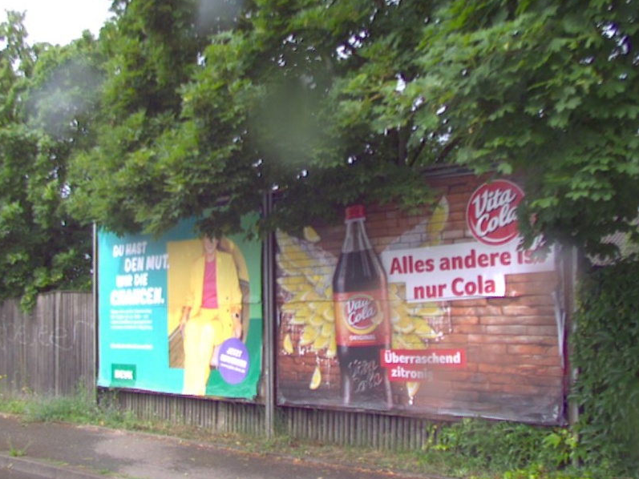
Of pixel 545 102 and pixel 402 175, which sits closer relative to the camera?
pixel 545 102

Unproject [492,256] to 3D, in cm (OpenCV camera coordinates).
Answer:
(169, 18, 817)

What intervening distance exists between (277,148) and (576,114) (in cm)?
372

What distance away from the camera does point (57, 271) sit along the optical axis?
51.6 ft

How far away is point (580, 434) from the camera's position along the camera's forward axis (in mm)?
7380

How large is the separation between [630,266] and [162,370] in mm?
6389

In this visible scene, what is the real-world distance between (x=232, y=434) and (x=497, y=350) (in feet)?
11.9

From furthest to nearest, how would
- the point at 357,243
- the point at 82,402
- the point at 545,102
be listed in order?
1. the point at 82,402
2. the point at 357,243
3. the point at 545,102

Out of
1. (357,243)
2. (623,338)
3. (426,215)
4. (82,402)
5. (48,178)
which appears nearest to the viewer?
(623,338)

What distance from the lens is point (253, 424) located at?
10051 millimetres

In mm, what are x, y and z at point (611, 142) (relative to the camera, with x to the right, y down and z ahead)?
(1634, -526, 4826)

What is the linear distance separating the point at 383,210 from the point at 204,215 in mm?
2007

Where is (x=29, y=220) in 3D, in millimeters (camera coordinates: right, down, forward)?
(-5526, -367, 14824)

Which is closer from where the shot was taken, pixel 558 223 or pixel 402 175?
pixel 558 223

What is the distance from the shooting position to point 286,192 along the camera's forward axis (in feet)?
32.1

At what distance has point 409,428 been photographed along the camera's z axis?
28.7ft

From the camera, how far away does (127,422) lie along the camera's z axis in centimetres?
1067

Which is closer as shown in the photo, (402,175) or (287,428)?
(402,175)

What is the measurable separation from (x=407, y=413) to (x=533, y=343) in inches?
62.9

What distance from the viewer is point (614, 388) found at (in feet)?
24.6

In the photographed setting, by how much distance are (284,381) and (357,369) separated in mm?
1081

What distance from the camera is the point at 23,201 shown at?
14.6 metres

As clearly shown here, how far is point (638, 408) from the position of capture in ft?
23.4
